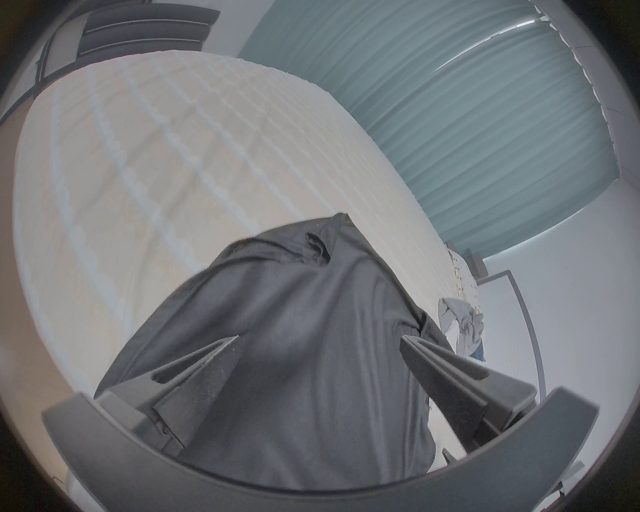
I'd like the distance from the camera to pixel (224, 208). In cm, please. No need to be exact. About 18 cm.
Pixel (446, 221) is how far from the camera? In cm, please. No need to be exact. About 136 cm.
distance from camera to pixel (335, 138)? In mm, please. About 504 mm.
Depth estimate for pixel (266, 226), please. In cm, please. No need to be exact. About 21 cm.
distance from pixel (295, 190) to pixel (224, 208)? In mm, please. About 126 mm.
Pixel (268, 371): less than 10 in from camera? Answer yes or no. Yes.
